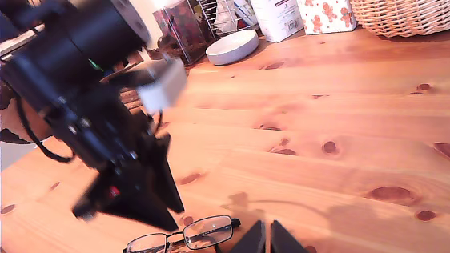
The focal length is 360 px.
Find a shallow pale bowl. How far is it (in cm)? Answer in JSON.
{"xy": [233, 46], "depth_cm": 87.3}
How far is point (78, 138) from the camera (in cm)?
28.9
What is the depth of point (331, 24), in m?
0.737
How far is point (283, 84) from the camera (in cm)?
63.3
